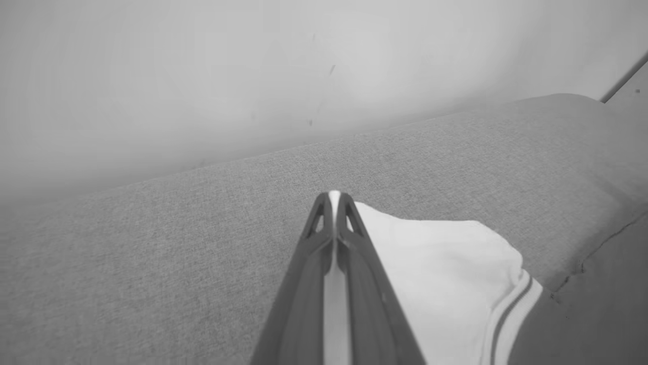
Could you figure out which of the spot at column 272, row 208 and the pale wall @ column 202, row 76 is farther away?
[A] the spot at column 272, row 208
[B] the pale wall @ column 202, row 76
B
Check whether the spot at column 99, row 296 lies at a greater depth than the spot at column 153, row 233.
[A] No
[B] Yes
A
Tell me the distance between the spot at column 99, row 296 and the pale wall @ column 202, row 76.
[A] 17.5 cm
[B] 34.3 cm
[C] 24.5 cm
C
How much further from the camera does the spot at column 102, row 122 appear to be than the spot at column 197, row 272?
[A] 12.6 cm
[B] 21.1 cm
A
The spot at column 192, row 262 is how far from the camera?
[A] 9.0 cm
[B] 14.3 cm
B
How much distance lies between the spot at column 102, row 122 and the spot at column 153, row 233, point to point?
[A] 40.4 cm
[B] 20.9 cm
B
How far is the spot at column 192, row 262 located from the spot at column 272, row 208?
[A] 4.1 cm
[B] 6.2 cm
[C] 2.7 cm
B
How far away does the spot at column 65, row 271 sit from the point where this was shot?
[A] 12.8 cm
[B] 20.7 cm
A
